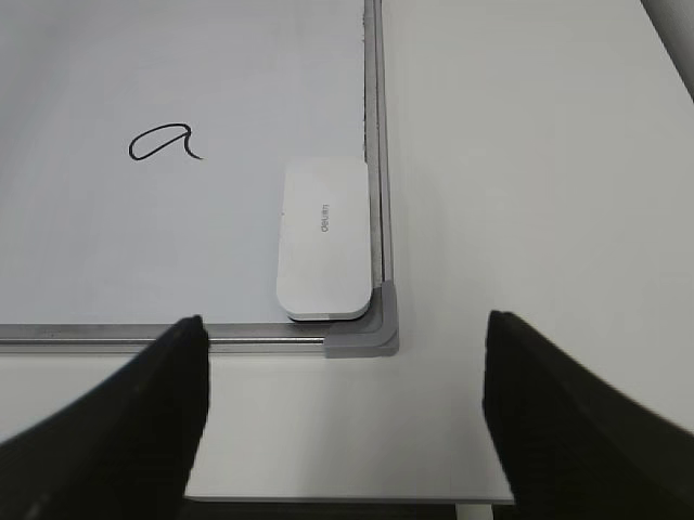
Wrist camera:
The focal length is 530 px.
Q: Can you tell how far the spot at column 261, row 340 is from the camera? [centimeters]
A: 33.4 cm.
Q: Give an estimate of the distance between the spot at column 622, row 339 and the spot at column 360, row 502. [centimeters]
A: 18.9 cm.
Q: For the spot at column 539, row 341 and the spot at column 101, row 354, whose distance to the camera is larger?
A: The spot at column 101, row 354.
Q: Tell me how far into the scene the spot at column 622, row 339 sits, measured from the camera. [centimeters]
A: 33.6 cm.
